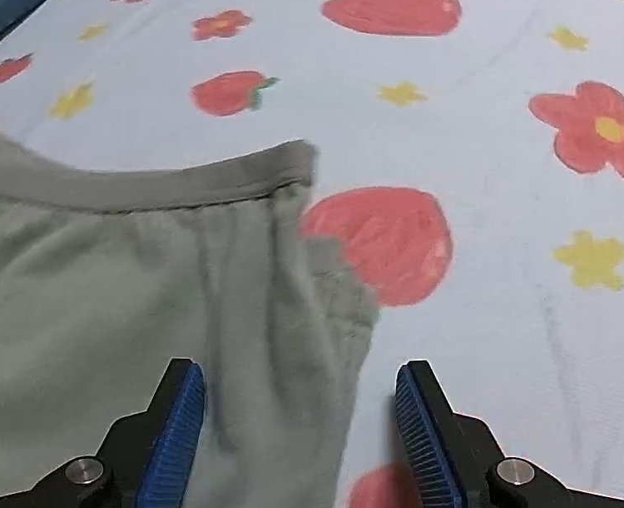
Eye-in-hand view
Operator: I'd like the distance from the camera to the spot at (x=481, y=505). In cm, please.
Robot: 7.6 centimeters.
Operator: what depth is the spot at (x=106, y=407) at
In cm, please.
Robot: 13.6 centimeters.
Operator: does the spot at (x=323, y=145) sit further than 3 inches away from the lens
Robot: Yes.
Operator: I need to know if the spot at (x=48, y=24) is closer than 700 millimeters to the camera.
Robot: Yes.
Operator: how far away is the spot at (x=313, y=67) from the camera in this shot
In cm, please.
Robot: 23.9 centimeters.
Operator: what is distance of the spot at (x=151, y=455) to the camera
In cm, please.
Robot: 8.9 centimeters.
